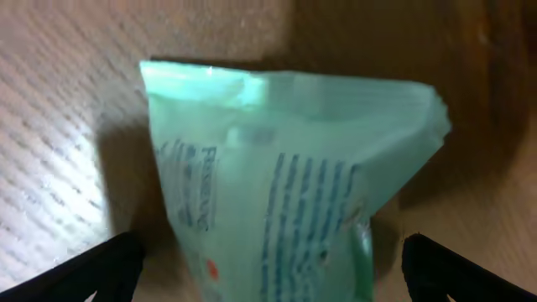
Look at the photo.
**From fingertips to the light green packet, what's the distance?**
0.050 m

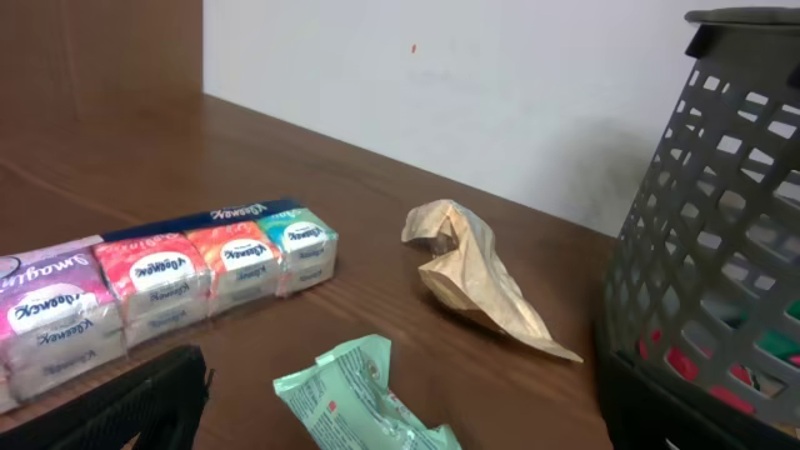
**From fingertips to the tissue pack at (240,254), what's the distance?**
0.231 m

